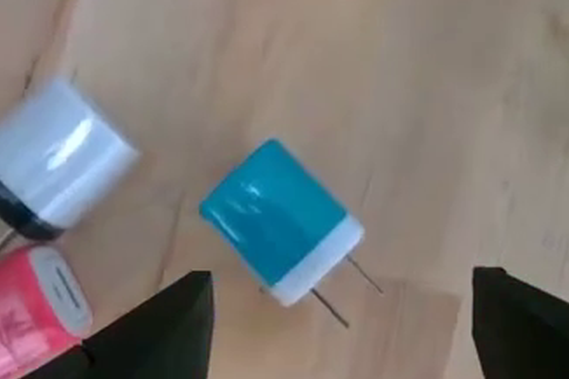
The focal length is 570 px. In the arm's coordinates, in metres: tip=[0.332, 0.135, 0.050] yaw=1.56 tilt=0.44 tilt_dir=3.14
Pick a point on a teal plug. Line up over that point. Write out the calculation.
Teal plug: at (276, 226)
Where the gripper would land: (337, 280)
Gap right in the picture ~ -0.017 m
Gap up in the picture ~ 0.016 m
Picture right, in the arm's axes = (cos(yaw), sin(yaw)) = (cos(1.56), sin(1.56)) = (0.011, 1.000)
Picture up, in the arm's axes = (-sin(yaw), cos(yaw)) = (-1.000, 0.011)
Move = gap right * picture right + gap up * picture up = -0.017 * (0.011, 1.000) + 0.016 * (-1.000, 0.011) = (-0.016, -0.017) m
New position = tip + move = (0.332, 0.135) + (-0.016, -0.017) = (0.316, 0.118) m
Distance to move = sqrt((-0.016)**2 + (-0.017)**2) = 0.023 m
Lined up before moving (within 0.02 m)? 0.023 >= 0.02, so no
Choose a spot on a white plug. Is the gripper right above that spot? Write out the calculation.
White plug: at (46, 156)
Where the gripper would land: (337, 280)
Gap right in the picture ~ -0.075 m
Gap up in the picture ~ 0.033 m
Picture right, in the arm's axes = (cos(yaw), sin(yaw)) = (cos(1.56), sin(1.56)) = (0.011, 1.000)
Picture up, in the arm's axes = (-sin(yaw), cos(yaw)) = (-1.000, 0.011)
Move = gap right * picture right + gap up * picture up = -0.075 * (0.011, 1.000) + 0.033 * (-1.000, 0.011) = (-0.034, -0.075) m
New position = tip + move = (0.332, 0.135) + (-0.034, -0.075) = (0.298, 0.060) m
Distance to move = sqrt((-0.034)**2 + (-0.075)**2) = 0.082 m
Lined up (within 0.02 m)? 0.082 >= 0.02, so no
